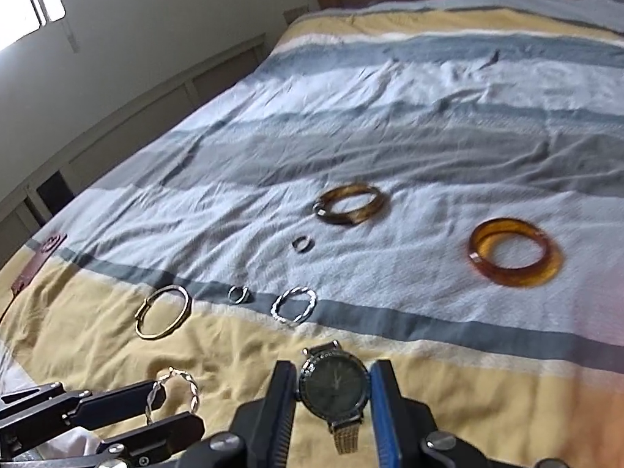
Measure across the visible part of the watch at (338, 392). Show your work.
Actual size ≈ 2.1 cm
Endpoints: (312, 412), (367, 372)
Apparent size = √((367 - 312)² + (412 - 372)²) = 68 px
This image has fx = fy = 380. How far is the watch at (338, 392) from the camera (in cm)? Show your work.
Distance from the camera = focal length · actual size / apparent size = 380 · 2.1 / 68 = 11.7 cm
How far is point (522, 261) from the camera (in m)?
0.28
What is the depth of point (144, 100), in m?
1.39
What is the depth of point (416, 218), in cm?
35.5
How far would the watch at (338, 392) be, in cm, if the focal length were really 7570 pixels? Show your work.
Distance from the camera = focal length · actual size / apparent size = 7570 · 2.1 / 68 = 233.8 cm
